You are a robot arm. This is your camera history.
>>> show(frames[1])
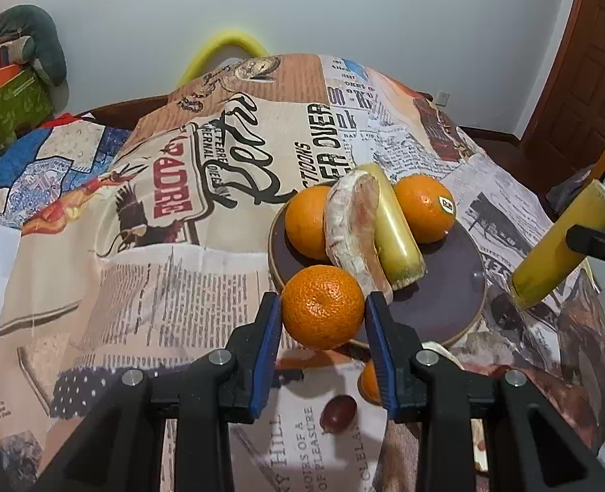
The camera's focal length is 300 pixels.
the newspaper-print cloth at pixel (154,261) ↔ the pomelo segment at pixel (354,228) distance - 15 cm
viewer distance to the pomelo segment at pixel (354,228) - 20 cm
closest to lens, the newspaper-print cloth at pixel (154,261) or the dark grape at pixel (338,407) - the dark grape
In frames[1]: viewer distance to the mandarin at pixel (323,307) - 11 cm
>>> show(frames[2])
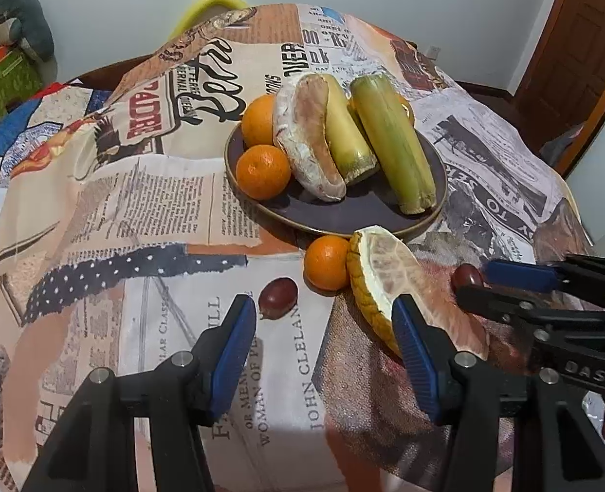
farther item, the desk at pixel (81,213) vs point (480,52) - point (480,52)
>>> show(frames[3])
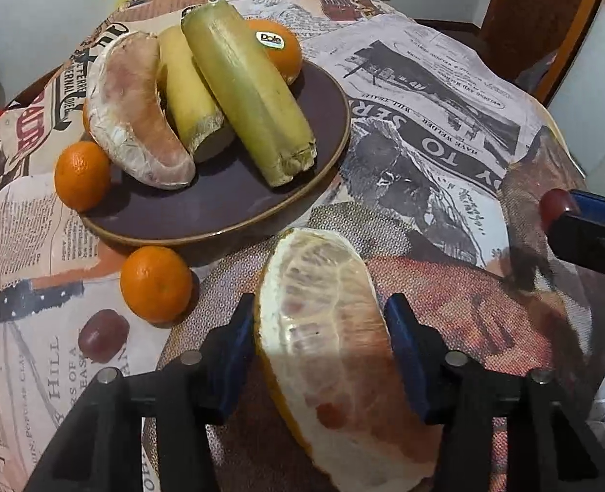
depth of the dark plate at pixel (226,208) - 15 cm
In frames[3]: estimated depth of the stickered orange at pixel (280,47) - 16 cm
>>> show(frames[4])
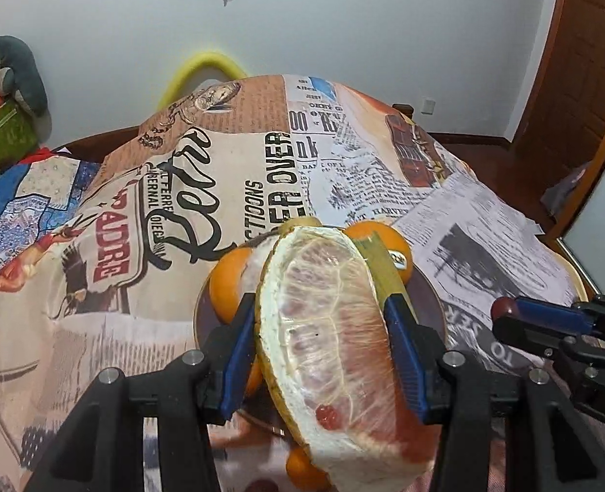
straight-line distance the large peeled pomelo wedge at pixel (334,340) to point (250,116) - 47 cm
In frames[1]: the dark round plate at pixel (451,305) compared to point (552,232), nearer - point (552,232)
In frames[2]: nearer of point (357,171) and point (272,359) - point (272,359)
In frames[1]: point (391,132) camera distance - 45 cm
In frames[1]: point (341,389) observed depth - 18 cm
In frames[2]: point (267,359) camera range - 15 cm
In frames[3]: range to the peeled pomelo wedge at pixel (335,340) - 10 cm
